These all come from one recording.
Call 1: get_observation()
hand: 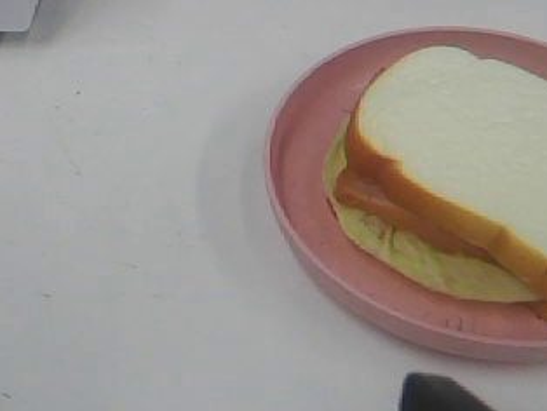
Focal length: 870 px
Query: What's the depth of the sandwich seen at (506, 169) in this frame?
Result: about 15.9in
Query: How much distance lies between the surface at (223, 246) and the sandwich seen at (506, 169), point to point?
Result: about 5.4in
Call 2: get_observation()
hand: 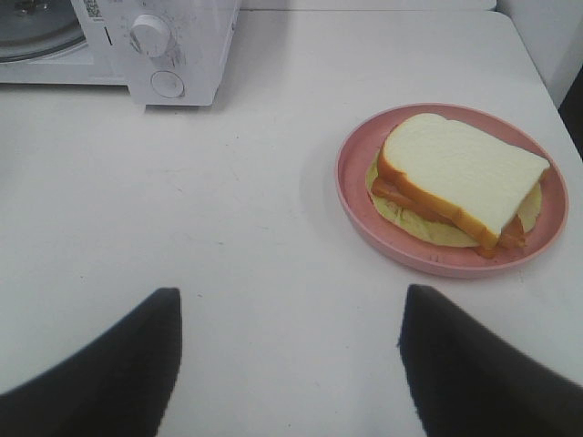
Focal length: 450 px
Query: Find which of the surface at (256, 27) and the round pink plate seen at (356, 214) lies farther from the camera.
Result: the surface at (256, 27)
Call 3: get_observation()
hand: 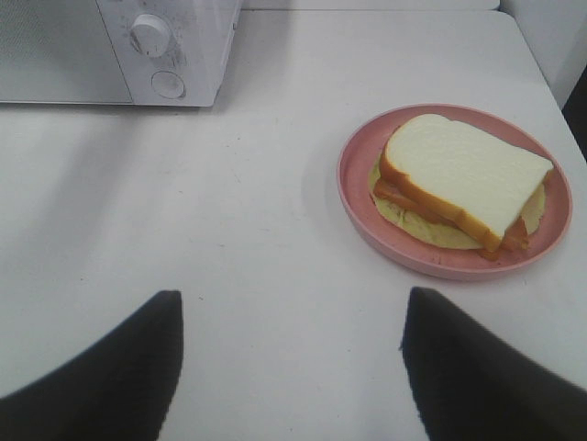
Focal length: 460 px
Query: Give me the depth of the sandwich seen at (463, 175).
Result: about 15.4in
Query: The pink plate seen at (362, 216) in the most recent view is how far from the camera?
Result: about 16.6in
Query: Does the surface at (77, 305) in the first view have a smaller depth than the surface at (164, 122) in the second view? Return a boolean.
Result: true
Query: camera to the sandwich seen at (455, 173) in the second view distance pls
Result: about 15.5in
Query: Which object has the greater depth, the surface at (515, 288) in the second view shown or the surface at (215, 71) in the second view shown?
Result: the surface at (215, 71) in the second view shown
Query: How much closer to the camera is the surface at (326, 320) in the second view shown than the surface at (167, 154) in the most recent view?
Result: 5.0in
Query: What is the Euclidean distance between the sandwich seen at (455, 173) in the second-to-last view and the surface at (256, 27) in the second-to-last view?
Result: about 15.8in
